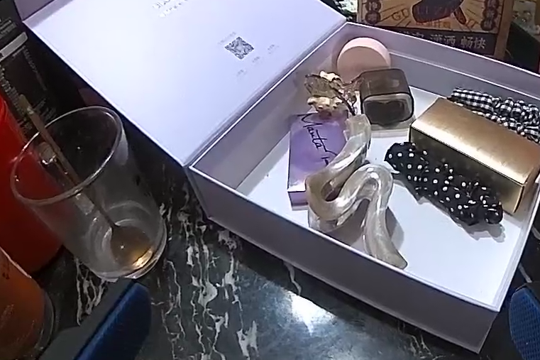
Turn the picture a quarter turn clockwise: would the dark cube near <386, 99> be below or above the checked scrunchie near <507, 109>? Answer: Above
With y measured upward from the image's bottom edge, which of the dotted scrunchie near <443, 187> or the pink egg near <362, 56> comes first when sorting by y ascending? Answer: The dotted scrunchie
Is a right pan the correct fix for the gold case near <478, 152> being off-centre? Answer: Yes
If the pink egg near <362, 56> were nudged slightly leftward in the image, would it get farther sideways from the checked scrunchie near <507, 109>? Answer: Yes
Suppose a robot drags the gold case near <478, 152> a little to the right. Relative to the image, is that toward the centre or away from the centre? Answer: Away from the centre
